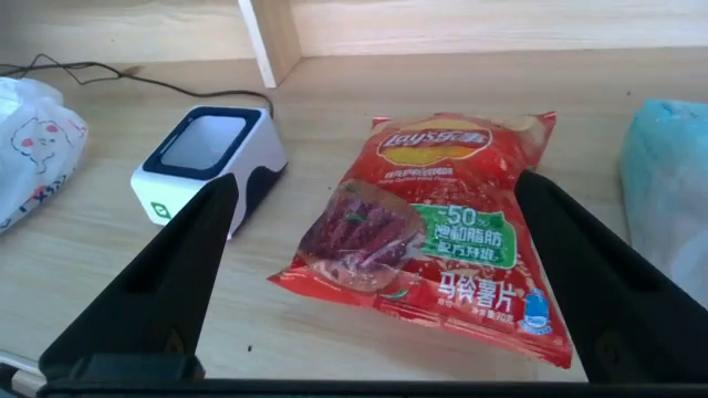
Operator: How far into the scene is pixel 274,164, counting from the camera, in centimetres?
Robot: Approximately 34.1 cm.
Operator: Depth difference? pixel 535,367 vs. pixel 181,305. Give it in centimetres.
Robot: Approximately 11.6 cm.
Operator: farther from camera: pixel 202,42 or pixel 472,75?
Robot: Pixel 202,42.
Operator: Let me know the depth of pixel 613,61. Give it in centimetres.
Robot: Approximately 39.9 cm.
